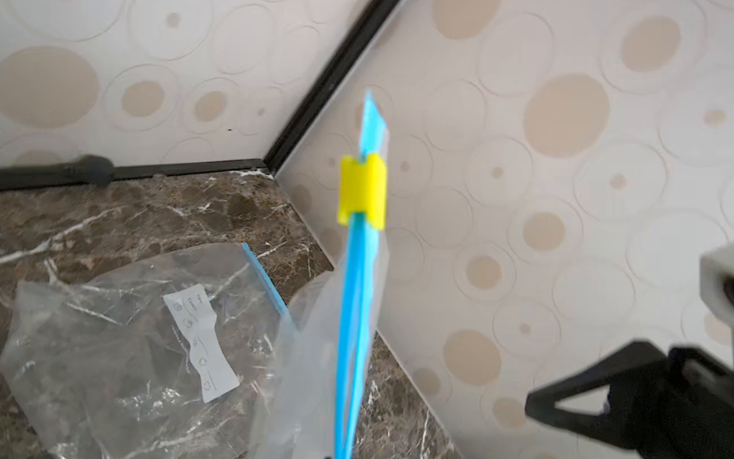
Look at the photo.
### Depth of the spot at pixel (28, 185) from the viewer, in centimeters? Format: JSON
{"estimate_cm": 42.9}

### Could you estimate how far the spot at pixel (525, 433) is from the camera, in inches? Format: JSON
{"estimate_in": 26.9}

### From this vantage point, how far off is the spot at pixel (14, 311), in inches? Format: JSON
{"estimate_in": 13.2}

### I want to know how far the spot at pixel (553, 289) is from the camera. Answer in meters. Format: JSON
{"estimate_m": 0.627}

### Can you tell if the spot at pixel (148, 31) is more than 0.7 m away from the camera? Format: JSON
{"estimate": false}

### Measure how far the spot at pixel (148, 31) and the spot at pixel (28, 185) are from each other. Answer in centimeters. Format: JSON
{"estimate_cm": 22.8}

